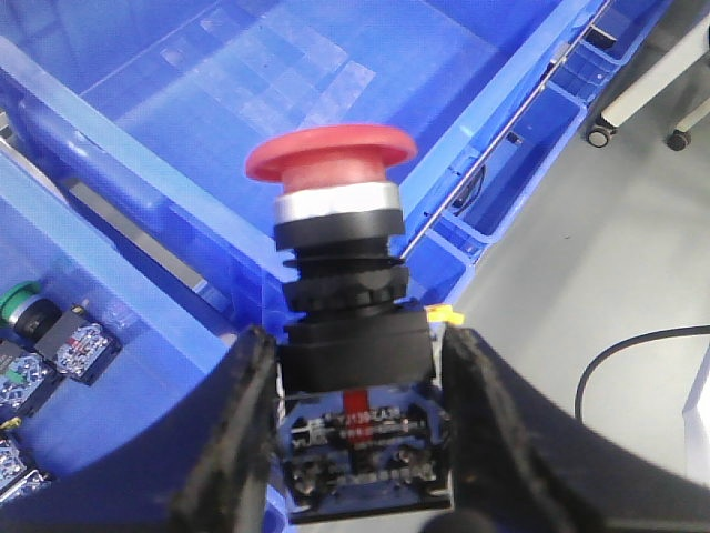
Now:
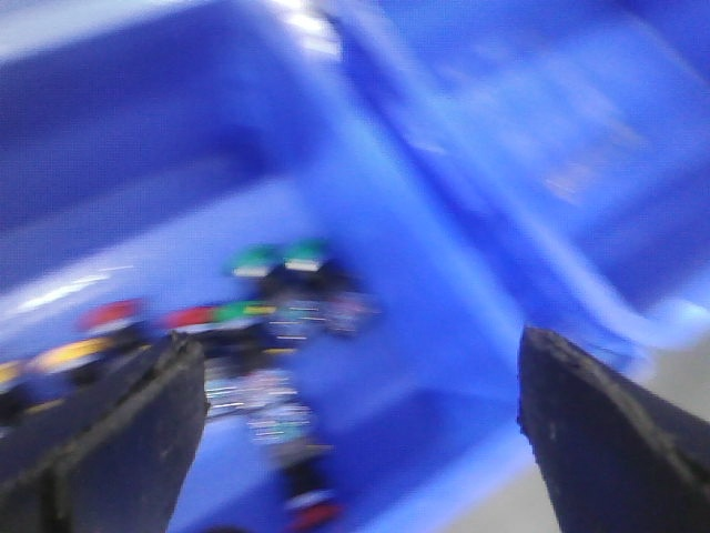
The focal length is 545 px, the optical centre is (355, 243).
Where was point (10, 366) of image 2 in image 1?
out of view
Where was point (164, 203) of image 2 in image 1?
out of view
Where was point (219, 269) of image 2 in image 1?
out of view
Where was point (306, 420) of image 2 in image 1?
hidden
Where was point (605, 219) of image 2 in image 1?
hidden
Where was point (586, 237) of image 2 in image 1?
hidden
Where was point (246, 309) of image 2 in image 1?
out of view
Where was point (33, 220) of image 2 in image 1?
out of view
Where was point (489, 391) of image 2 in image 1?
hidden
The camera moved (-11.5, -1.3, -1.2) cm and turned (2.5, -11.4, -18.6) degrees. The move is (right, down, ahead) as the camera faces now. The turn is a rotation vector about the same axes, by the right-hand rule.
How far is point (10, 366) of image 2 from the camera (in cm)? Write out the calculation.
Match in image 1: out of view, so can't triangulate
Depth ≈ 36.8 cm
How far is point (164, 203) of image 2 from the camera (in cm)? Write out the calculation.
Match in image 1: out of view, so can't triangulate
Depth ≈ 44.5 cm
